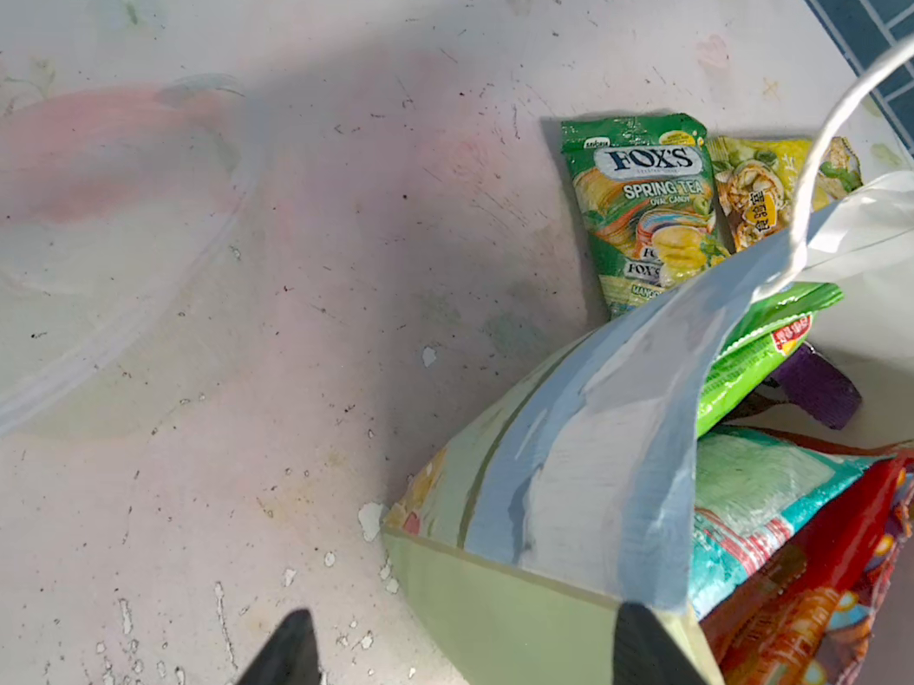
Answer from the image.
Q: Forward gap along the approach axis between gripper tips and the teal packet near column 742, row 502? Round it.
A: 9 centimetres.
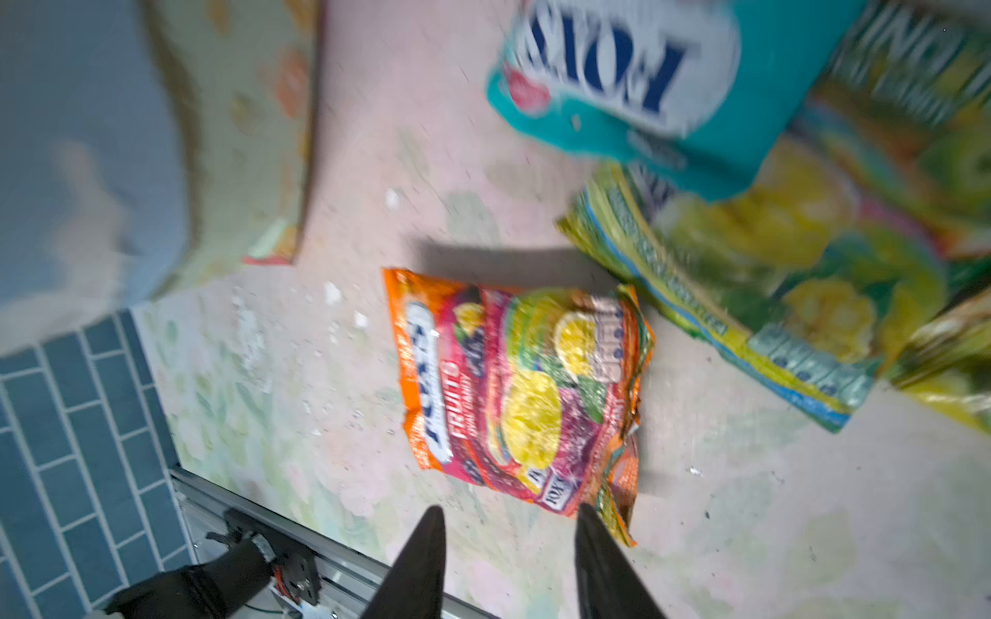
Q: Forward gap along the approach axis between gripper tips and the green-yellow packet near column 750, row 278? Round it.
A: 5 centimetres.
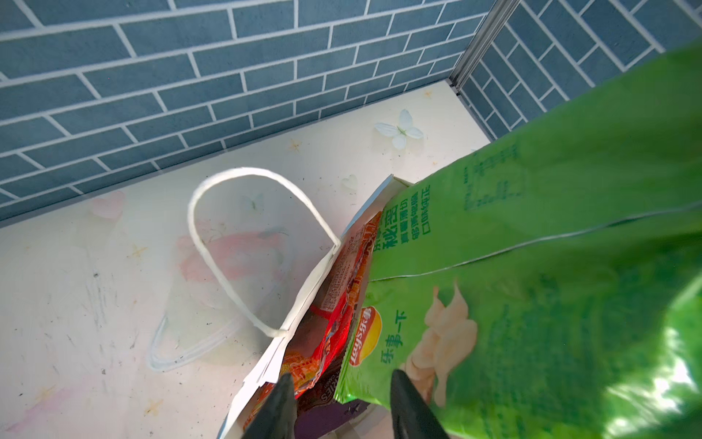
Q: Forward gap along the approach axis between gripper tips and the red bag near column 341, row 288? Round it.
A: 13 centimetres.
